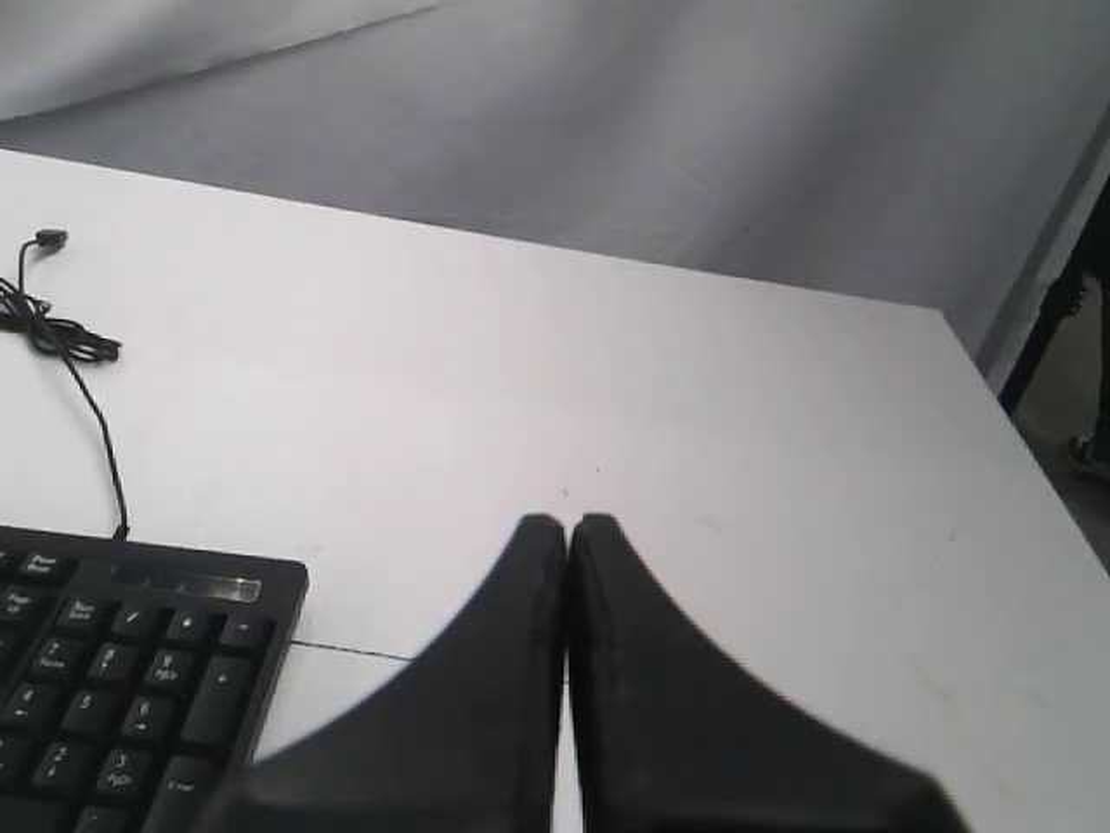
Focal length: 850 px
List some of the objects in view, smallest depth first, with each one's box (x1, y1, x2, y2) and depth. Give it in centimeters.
- black keyboard: [0, 528, 307, 833]; 29.7 cm
- black USB cable: [0, 229, 130, 540]; 47.4 cm

